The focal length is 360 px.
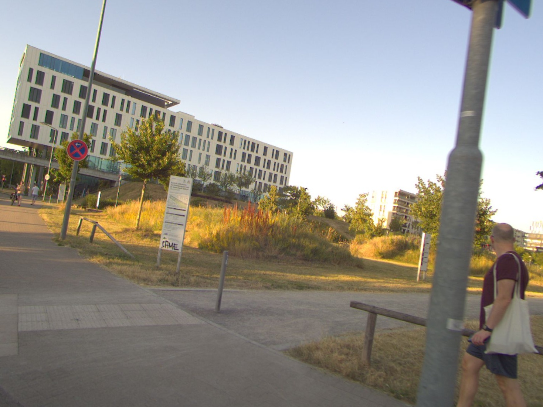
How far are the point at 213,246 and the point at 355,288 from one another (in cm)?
592

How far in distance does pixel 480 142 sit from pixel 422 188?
81.7ft

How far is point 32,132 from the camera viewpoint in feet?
230

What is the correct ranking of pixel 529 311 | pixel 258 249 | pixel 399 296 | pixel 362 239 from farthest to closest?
pixel 362 239 > pixel 258 249 > pixel 399 296 > pixel 529 311

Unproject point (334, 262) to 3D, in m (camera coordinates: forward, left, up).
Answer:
(16.54, -2.80, -2.55)

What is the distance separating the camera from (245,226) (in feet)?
51.1

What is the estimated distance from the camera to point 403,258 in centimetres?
3380

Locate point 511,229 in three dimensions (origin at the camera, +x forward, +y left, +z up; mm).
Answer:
(3174, -1997, -216)

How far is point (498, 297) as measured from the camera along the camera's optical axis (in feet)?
10.2

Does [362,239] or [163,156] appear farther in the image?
[362,239]

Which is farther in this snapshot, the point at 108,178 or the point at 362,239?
the point at 108,178

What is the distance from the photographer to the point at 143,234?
15.5 m

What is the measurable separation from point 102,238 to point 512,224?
1315cm

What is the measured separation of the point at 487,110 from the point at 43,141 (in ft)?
278

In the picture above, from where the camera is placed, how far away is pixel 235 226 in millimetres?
16779

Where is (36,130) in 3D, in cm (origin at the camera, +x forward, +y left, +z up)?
(7043, 4721, 1410)

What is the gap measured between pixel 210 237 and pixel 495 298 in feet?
41.8

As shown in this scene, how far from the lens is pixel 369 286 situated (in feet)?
37.6

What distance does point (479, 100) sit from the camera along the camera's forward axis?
188 centimetres

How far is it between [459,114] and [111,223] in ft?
67.6

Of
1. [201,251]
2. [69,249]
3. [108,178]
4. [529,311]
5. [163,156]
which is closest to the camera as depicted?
[529,311]

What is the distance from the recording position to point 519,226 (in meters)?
3.21

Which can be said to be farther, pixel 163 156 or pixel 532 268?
pixel 163 156
